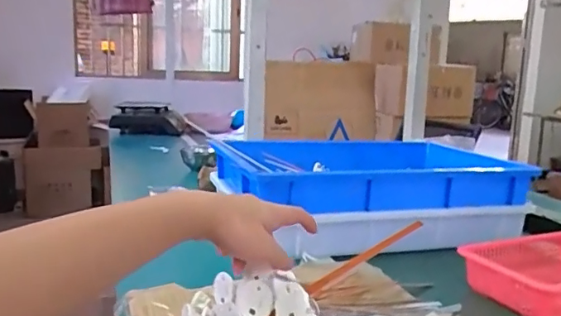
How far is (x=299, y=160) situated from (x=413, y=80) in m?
0.397

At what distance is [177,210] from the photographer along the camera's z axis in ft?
1.422

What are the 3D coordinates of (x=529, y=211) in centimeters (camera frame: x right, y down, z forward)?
(47.1, 10.1, 97.7)

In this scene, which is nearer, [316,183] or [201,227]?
[201,227]

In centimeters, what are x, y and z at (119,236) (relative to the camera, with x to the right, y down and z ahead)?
(-12.7, 6.2, 40.8)

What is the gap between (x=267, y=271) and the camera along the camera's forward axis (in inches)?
20.80

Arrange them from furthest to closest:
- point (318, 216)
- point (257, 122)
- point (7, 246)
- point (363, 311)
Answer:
point (257, 122)
point (318, 216)
point (363, 311)
point (7, 246)

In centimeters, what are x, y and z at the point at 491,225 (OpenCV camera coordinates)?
(39.0, 12.4, 95.2)

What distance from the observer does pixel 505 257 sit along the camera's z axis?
86.1cm

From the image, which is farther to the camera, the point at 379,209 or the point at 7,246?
the point at 379,209

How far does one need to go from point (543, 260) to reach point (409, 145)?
51.3 centimetres

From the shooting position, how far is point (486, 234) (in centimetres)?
94.5

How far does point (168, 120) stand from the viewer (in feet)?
8.496

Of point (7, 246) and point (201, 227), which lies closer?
point (7, 246)

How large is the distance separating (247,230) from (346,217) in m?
0.418

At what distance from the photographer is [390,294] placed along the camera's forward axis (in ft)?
2.362

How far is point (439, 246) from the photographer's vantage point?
0.928 meters

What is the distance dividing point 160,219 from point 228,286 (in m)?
0.188

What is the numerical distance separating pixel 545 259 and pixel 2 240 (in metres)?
0.819

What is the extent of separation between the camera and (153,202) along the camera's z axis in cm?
43.1

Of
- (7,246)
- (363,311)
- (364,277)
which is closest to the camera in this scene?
(7,246)

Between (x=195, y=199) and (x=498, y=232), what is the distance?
705 millimetres

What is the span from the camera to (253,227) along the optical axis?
1.565 feet
